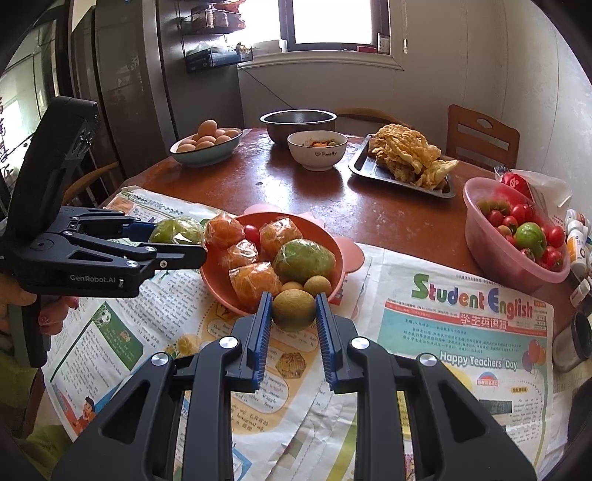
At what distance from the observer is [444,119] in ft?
2.861

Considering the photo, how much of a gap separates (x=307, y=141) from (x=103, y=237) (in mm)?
417

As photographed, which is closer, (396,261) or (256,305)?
(256,305)

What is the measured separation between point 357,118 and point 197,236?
117.9 centimetres

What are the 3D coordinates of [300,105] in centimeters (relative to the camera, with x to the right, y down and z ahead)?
(3.8, -77.5, 110.4)

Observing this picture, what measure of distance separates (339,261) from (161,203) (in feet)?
1.091

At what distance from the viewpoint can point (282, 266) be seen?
20.6cm

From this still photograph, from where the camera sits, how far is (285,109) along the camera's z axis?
1.133 metres

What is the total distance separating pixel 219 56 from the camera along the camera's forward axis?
67.9cm

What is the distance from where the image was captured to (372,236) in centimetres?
27.9

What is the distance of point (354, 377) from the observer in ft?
0.203

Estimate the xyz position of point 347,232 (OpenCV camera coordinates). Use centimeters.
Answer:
(7.0, -1.5, 28.6)

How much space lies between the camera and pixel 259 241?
25.4 cm

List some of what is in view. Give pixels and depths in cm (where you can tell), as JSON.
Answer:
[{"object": "white bowl", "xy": [316, 151], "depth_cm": 36.3}, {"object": "steel bowl", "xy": [298, 122]}, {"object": "cherry tomato", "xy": [252, 233], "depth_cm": 25.3}, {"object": "small brown round fruit", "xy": [294, 310], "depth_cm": 11.2}]

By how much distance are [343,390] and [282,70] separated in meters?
1.357

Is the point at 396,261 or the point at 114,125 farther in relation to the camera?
the point at 114,125

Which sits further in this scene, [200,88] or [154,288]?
[200,88]

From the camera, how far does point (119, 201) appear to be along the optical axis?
388 mm
